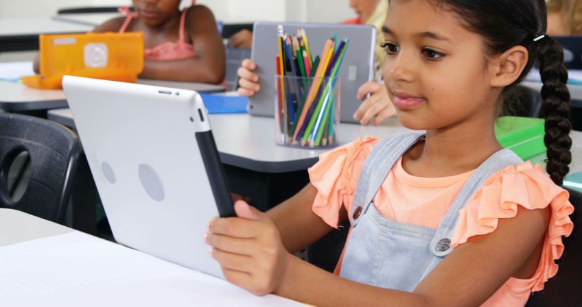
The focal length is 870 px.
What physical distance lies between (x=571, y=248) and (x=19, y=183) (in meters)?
1.94

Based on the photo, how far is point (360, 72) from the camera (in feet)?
6.56

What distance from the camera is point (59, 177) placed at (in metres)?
1.60

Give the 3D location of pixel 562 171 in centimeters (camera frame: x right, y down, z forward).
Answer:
(39, 3, 124)

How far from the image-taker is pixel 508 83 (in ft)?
3.78

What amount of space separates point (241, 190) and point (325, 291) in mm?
784

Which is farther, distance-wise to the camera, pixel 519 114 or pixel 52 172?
pixel 519 114

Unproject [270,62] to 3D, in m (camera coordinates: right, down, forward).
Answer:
(-0.05, -0.22, 2.09)

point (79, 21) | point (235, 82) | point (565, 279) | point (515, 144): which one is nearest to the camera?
point (565, 279)

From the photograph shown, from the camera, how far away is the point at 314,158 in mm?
1669

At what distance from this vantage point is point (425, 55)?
112 centimetres

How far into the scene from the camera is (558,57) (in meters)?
1.23

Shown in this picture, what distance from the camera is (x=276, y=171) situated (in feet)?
5.36

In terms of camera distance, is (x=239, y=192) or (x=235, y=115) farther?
(x=235, y=115)

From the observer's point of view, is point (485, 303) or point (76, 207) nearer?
point (485, 303)

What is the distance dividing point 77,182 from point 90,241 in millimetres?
929

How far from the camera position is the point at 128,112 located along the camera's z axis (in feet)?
2.92

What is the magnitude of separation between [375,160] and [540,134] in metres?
0.52

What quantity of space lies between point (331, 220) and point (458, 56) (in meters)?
0.33

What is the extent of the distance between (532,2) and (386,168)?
1.00 feet

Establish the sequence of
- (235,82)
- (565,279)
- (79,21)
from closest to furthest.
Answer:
(565,279)
(235,82)
(79,21)

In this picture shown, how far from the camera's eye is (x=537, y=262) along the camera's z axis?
1.11 metres

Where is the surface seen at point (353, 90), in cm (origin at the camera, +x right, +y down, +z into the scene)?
(15, -15, 201)
